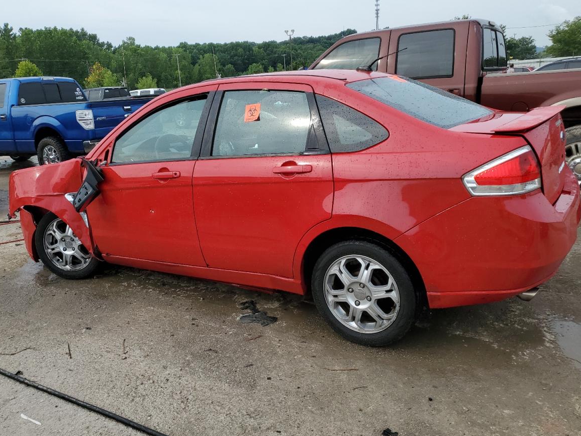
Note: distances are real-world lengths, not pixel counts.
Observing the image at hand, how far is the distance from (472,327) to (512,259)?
0.89 meters

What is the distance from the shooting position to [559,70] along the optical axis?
568 cm

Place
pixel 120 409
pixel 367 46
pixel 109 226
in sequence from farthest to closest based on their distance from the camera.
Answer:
pixel 367 46 > pixel 109 226 > pixel 120 409

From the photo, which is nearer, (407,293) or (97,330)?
(407,293)

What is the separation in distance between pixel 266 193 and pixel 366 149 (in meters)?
0.70

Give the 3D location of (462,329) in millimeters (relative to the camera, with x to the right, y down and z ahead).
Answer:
(1134, 732, 3320)

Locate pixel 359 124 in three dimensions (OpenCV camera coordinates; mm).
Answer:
(403, -550, 2971)

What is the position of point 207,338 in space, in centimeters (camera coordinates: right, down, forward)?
(-57, 82, 341)

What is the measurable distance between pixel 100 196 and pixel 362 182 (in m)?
2.29

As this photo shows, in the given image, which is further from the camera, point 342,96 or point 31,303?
point 31,303

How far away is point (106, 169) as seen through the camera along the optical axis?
398 cm

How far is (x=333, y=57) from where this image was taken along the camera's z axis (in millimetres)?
7076

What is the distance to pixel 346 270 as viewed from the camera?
308 cm

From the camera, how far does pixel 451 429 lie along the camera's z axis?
7.88ft

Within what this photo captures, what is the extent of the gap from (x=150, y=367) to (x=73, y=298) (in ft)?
4.90

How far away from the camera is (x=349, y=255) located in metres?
3.02

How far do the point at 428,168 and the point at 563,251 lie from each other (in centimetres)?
89

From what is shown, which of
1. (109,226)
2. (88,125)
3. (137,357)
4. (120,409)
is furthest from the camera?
(88,125)

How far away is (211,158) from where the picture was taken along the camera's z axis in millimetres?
3477

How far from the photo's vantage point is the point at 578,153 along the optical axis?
572cm

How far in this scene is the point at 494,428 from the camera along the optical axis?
2.39 m

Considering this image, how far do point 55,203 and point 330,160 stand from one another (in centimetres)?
266
